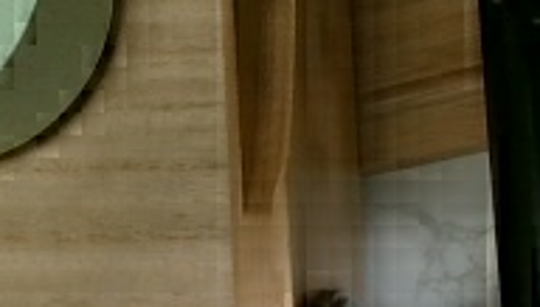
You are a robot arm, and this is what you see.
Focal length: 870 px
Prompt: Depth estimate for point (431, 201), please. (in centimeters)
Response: 27.3 centimeters

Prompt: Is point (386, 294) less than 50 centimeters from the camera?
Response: Yes

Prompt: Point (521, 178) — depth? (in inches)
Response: 7.6 inches

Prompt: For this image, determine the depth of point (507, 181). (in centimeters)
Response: 19.5 centimeters

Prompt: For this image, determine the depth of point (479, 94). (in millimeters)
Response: 259 millimeters

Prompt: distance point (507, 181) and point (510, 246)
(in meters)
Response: 0.015 meters

